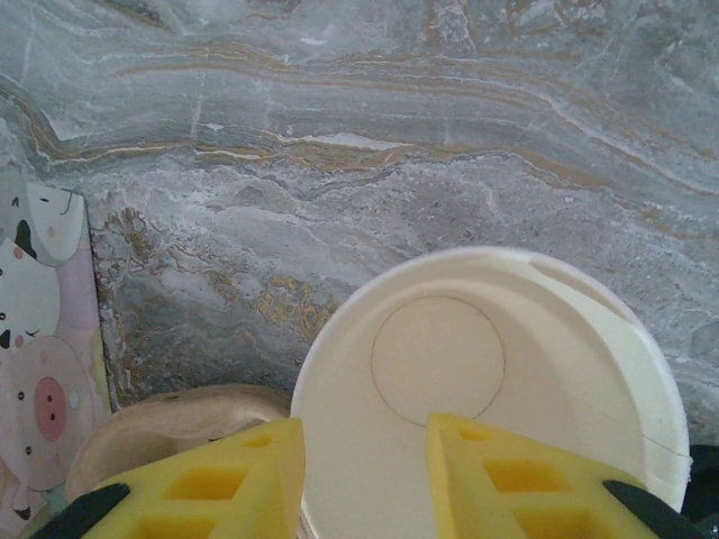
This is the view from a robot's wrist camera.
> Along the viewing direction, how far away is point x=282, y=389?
approximately 23.1 centimetres
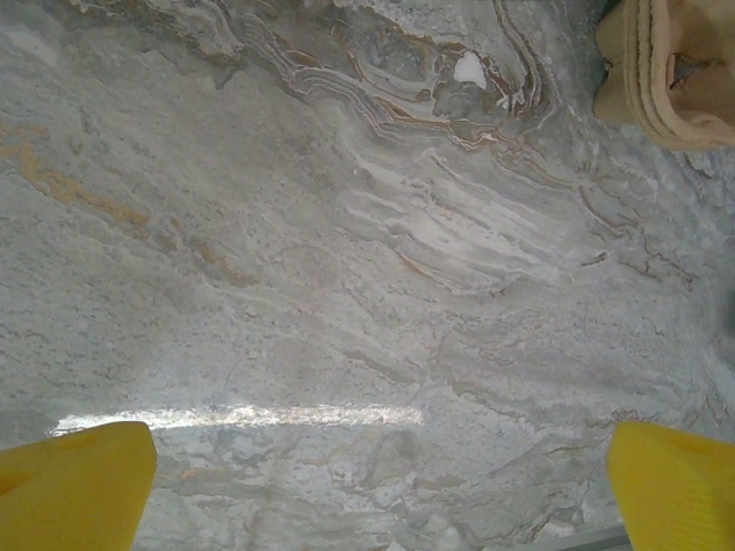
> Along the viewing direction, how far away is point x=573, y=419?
approximately 30.8 centimetres
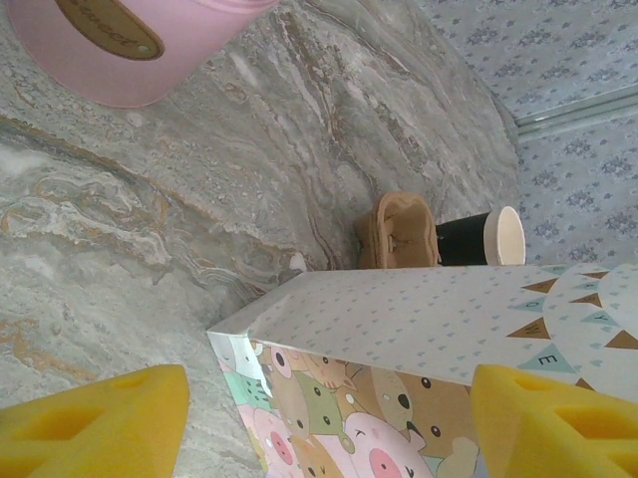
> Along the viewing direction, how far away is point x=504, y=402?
approximately 7.6 centimetres
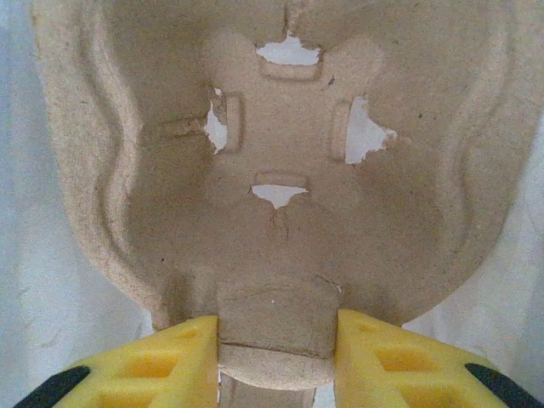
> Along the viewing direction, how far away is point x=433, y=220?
approximately 8.9 centimetres
